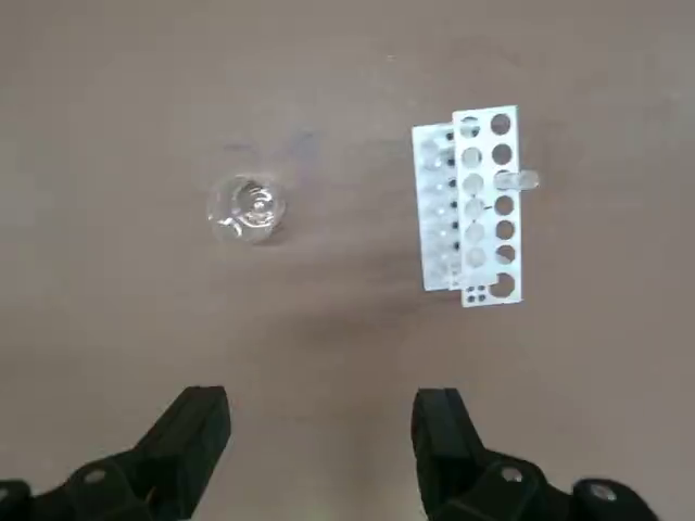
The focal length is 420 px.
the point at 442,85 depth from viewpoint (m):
0.535
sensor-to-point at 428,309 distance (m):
0.587
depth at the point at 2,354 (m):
0.582
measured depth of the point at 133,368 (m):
0.590
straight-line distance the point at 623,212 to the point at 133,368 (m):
0.717
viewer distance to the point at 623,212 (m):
0.571
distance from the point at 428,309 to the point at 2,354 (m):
0.598
